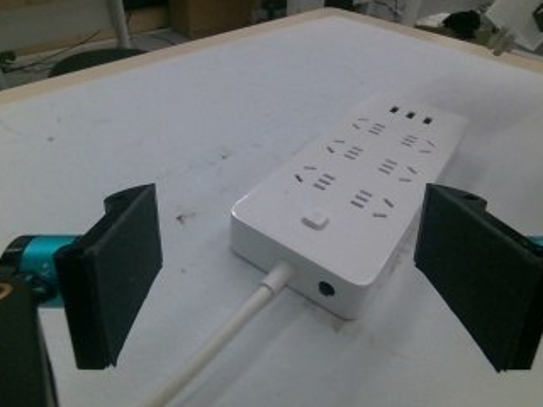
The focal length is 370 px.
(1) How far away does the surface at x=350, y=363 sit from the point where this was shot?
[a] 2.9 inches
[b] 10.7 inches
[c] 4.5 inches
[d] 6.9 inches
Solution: d
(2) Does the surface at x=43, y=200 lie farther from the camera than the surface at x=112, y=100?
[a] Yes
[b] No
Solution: b
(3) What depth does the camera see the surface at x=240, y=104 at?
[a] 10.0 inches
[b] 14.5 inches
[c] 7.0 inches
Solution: b
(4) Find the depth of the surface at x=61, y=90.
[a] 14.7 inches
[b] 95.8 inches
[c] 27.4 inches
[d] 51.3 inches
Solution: a
